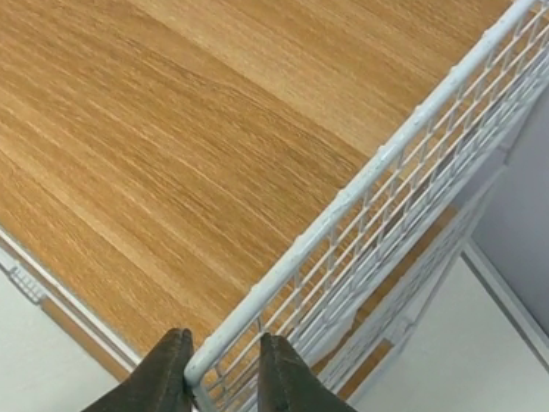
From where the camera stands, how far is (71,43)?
24.0 cm

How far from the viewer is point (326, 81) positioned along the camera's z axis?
0.766 ft

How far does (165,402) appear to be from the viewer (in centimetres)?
9.5

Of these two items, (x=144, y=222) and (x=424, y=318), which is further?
(x=424, y=318)

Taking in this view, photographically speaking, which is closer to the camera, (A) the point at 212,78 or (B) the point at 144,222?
(B) the point at 144,222

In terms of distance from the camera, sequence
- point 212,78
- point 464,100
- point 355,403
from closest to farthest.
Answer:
point 464,100
point 212,78
point 355,403

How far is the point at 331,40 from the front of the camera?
0.795 feet

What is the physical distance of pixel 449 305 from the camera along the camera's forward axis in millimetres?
622

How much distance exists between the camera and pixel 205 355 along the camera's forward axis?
122 millimetres

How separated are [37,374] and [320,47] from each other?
0.479 meters

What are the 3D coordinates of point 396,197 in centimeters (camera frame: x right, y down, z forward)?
(3.6, -0.2, 19.2)

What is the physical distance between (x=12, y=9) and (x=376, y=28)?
0.459ft

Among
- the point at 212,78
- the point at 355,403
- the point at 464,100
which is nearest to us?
the point at 464,100

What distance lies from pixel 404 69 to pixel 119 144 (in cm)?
10.4

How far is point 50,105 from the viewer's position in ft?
0.742

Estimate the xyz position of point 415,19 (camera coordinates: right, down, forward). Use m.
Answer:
(0.052, -0.069, 0.248)

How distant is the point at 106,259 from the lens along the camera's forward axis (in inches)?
7.72

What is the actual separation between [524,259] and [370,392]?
190 millimetres

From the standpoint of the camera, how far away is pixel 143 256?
0.643ft

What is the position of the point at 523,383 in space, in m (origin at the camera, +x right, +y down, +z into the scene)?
(0.226, 0.162, 0.583)

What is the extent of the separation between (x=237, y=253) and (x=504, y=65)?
10.1cm

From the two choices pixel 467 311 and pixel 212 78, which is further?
pixel 467 311

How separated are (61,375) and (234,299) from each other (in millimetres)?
466
